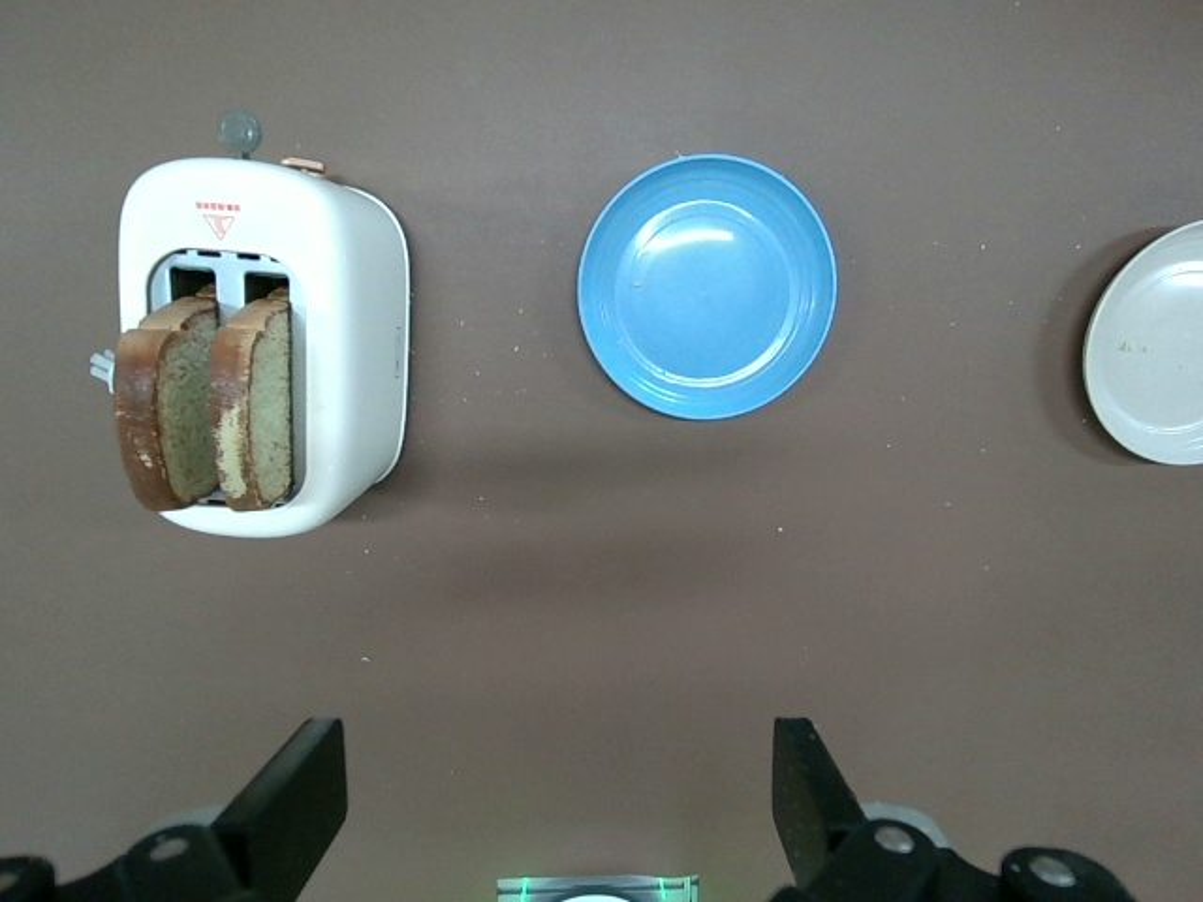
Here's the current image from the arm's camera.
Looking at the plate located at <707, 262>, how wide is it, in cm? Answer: Approximately 19.7 centimeters.
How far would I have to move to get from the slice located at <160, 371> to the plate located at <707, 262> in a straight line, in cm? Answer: Approximately 38.1 centimeters.
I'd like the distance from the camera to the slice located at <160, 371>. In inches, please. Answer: Approximately 14.1 inches.
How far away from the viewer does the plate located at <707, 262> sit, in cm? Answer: Approximately 56.6 centimeters.
